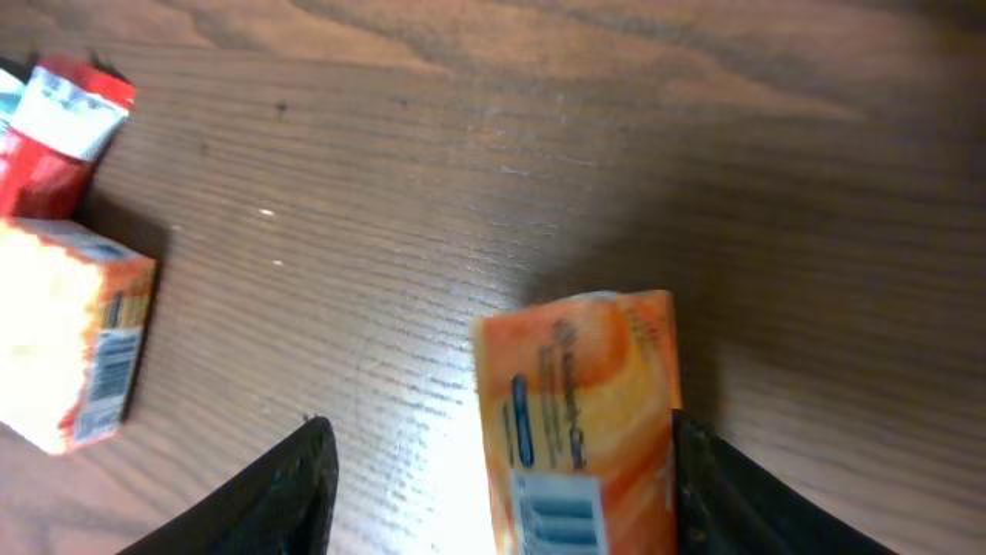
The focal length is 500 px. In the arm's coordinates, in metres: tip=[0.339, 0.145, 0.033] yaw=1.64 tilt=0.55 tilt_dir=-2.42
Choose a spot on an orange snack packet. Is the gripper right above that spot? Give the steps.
Orange snack packet: pixel (576, 356)
Going straight down, the gripper lands at: (546, 403)
Offset right in the image ≈ 0.019 m
Offset up in the image ≈ 0.022 m
Image right, in the arm's axes = (cos(yaw), sin(yaw)) = (cos(1.64), sin(1.64)) = (-0.069, 0.998)
Image up, in the arm's axes = (-sin(yaw), cos(yaw)) = (-0.998, -0.069)
Move = offset right × image right + offset up × image up = 0.019 × (-0.069, 0.998) + 0.022 × (-0.998, -0.069) = (-0.023, 0.017) m
Target = tip + move = (0.339, 0.145) + (-0.023, 0.017) = (0.316, 0.162) m
Distance to move = √((-0.023)² + 0.017²) = 0.029 m
Lined up (within 0.02 m)? 0.029 ≥ 0.02, so no
